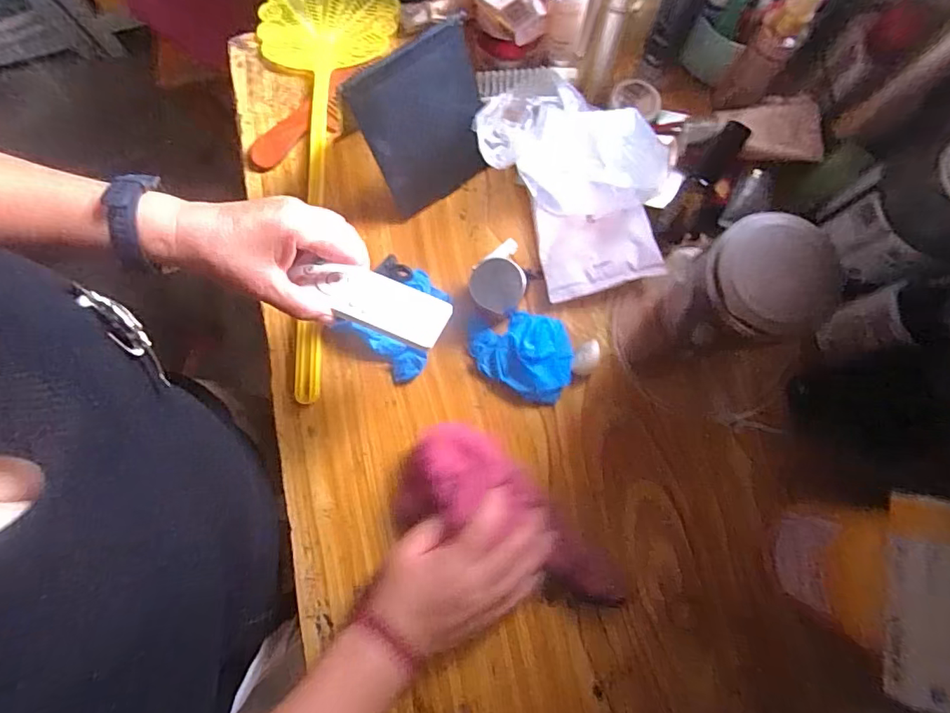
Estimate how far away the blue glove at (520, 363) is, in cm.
46.6
